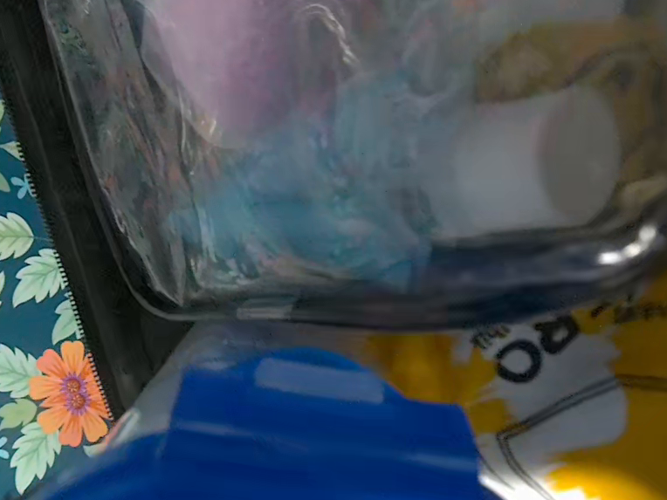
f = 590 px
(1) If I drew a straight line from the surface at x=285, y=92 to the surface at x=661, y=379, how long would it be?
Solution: approximately 8 centimetres
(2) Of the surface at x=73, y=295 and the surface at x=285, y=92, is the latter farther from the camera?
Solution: no
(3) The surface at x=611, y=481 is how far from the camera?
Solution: approximately 11 centimetres
